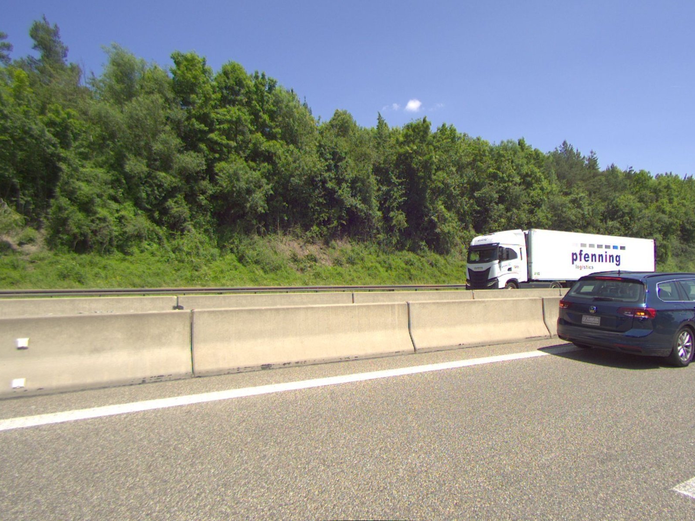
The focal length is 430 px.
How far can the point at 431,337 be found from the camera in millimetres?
7392

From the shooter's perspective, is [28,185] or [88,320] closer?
[88,320]

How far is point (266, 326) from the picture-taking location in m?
6.23

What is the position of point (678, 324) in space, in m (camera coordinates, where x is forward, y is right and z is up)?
(6.52, 5.26, -0.98)

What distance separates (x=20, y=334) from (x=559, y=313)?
292 inches

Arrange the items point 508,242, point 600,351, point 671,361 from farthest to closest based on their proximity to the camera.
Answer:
point 508,242 → point 600,351 → point 671,361

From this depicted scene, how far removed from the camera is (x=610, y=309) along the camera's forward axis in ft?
20.5

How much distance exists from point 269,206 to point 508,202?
29323mm

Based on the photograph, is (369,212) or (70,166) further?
(369,212)

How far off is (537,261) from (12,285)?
94.1 ft

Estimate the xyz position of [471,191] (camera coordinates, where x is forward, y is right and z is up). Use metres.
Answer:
(47.90, 14.11, 7.53)

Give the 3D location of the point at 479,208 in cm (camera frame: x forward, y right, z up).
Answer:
(5106, 1599, 607)

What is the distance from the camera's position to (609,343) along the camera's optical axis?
6.19m

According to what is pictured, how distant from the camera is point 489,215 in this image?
5003 centimetres

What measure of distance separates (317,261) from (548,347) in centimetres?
2923

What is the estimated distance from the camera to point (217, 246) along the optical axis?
3314cm

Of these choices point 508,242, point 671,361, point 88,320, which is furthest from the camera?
point 508,242

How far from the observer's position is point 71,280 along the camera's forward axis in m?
24.3

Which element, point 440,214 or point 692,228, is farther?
point 692,228

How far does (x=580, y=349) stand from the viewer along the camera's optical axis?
7.20 meters

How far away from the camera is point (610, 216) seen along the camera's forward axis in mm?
61354

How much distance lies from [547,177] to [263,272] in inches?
1718

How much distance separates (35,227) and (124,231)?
18.1 feet
